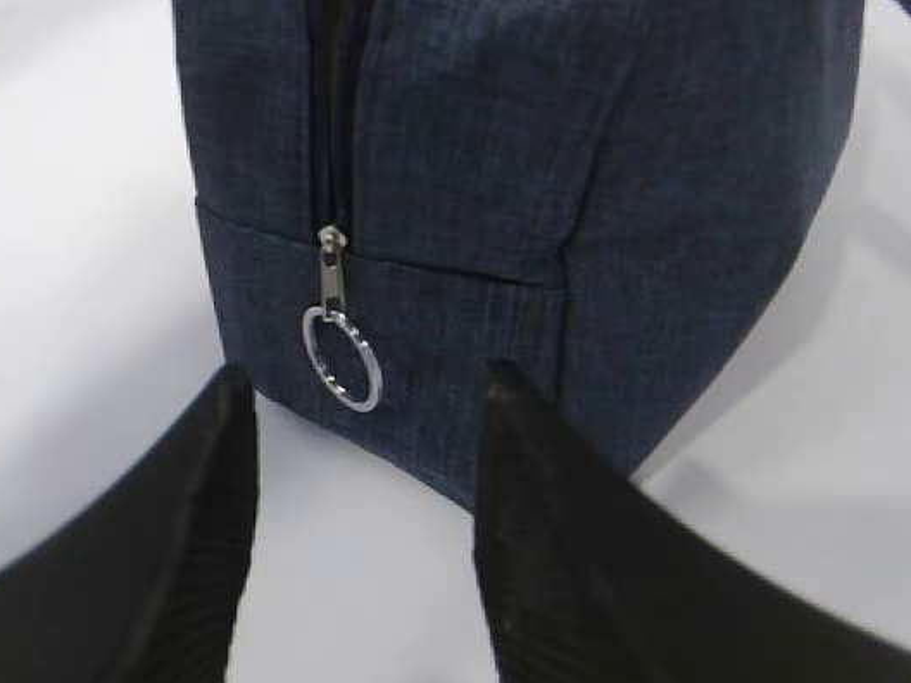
For alignment with the black zipper at <326, 50>, how much vertical motion in the tool frame does the gripper need? No need to be exact.
=> Shift 4 centimeters up to line up.
